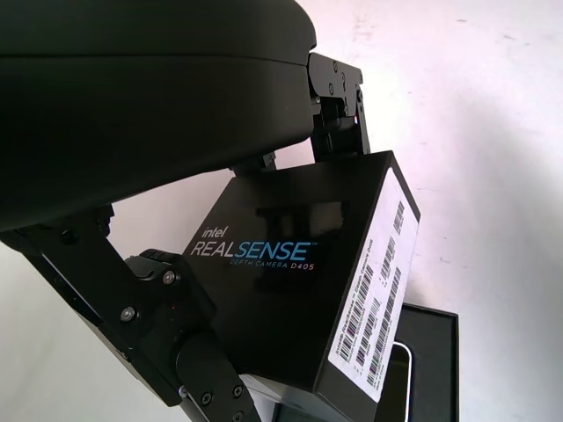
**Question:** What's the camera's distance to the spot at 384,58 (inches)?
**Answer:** 13.5 inches

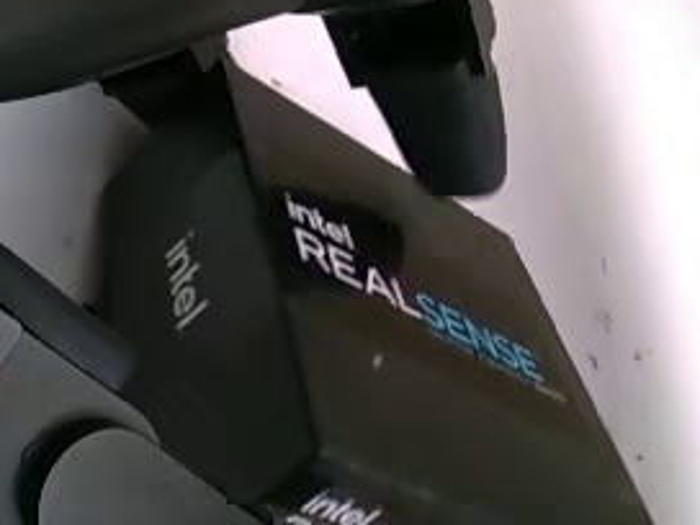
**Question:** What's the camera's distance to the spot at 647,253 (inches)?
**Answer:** 14.7 inches

